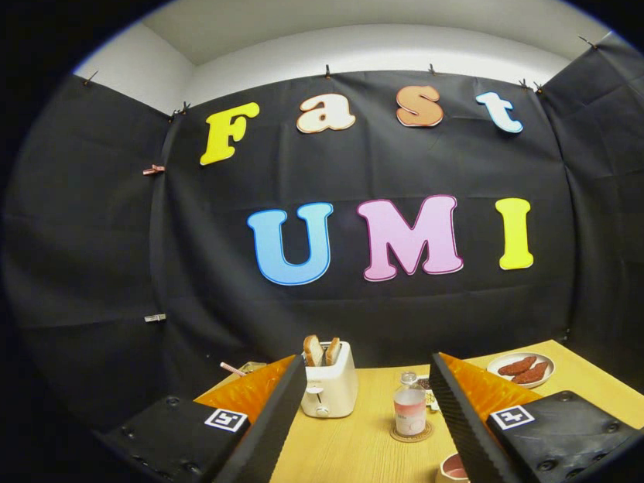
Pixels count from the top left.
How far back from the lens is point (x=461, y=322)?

74.3 cm

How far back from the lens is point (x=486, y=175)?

77.7 cm

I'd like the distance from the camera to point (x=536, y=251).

71.6 cm

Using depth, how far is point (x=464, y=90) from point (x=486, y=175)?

51.3 cm

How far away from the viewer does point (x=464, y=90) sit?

82.1 cm

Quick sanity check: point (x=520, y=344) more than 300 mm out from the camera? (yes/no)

Yes

